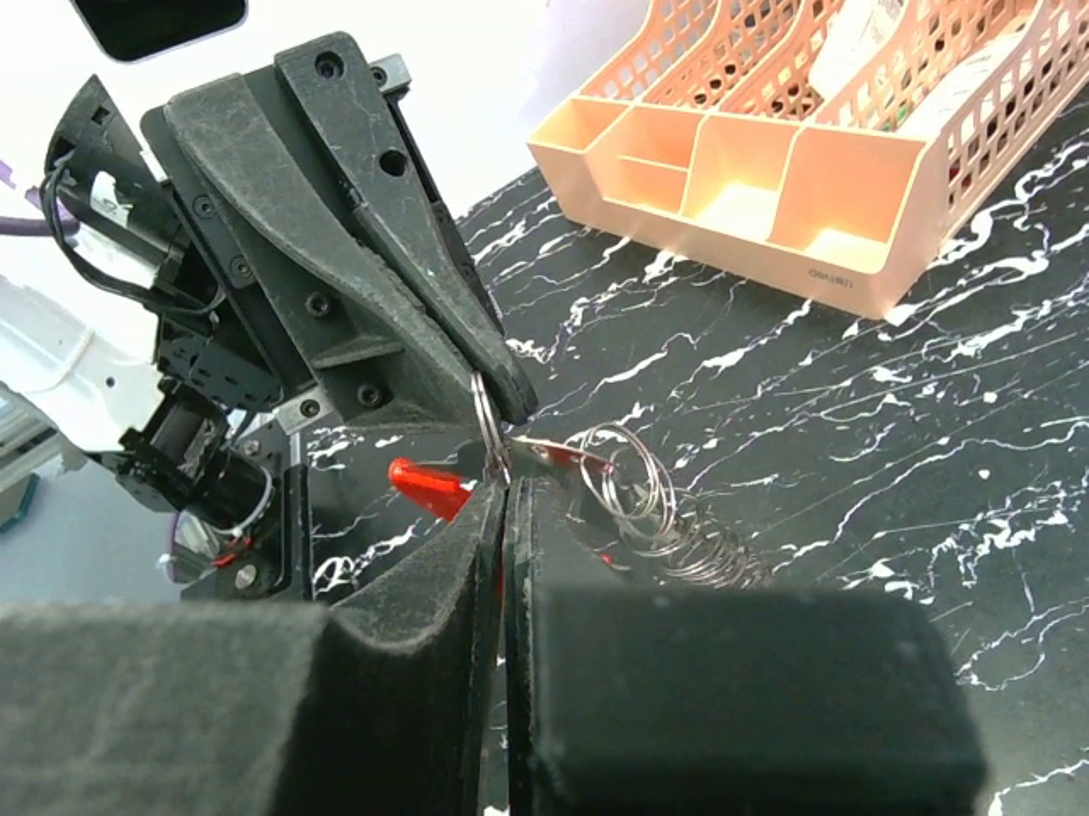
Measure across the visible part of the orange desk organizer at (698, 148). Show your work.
Real size ≈ 35.6 cm
Edge pixels: (536, 158), (1018, 158)
Size in the image = 1018 - 536 = 482 px
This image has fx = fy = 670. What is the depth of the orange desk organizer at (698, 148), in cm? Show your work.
Depth = focal length × real size / size in the image = 670 × 35.6 / 482 = 49.5 cm
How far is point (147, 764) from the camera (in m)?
0.029
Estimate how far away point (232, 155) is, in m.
0.167
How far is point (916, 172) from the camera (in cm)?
37.1
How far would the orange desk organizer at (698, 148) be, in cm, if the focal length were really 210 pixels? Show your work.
Depth = focal length × real size / size in the image = 210 × 35.6 / 482 = 15.5 cm
